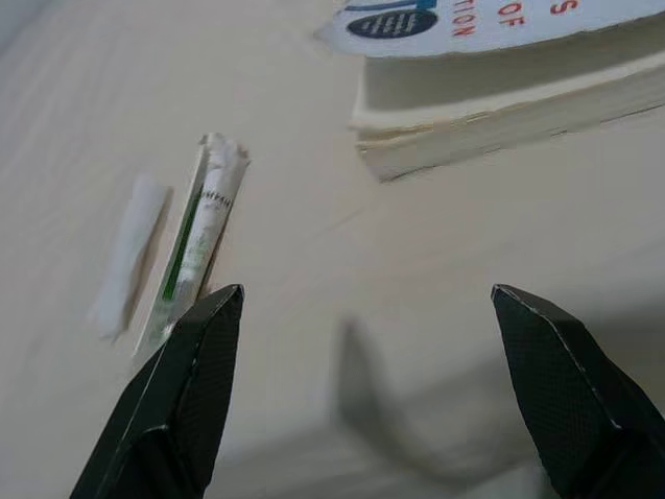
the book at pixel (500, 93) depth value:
152 mm
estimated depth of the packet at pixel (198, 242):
238 mm
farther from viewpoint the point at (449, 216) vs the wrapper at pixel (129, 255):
the wrapper at pixel (129, 255)
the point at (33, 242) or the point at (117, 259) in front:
the point at (117, 259)
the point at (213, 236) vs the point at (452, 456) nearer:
the point at (452, 456)
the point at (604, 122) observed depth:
148 mm
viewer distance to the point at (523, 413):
93 mm
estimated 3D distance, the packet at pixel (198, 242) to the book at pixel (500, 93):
169 mm
